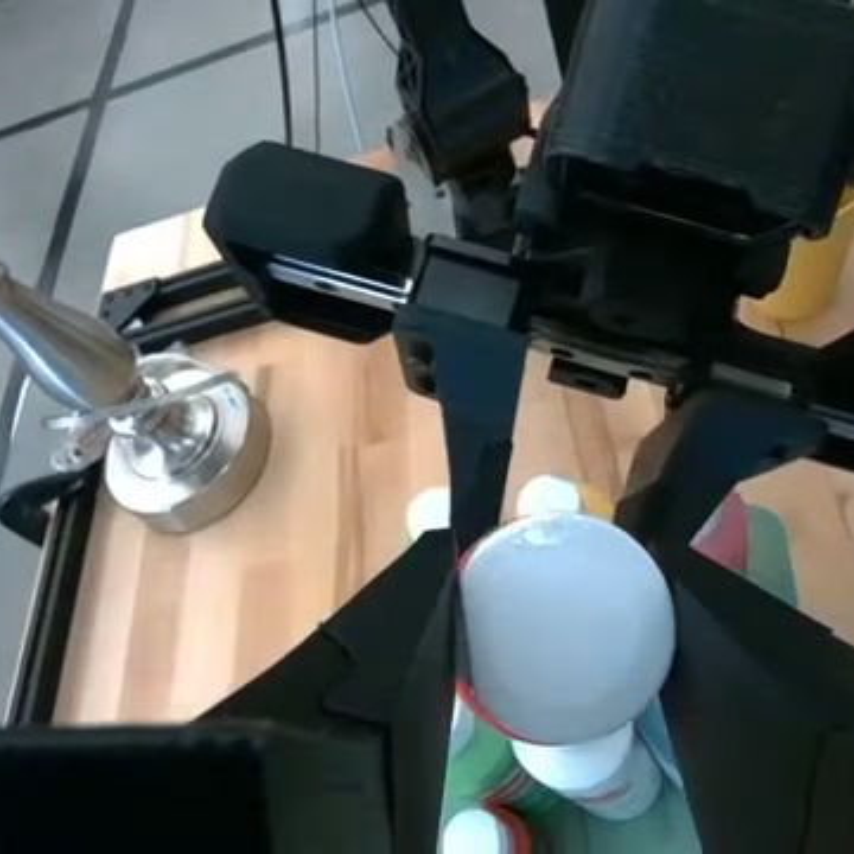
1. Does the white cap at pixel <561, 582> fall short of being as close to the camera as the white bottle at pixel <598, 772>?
no
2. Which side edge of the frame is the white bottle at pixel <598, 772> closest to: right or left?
right
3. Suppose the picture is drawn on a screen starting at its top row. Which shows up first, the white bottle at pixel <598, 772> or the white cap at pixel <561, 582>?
the white cap
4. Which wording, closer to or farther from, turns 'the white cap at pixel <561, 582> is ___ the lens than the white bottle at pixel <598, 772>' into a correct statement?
closer to
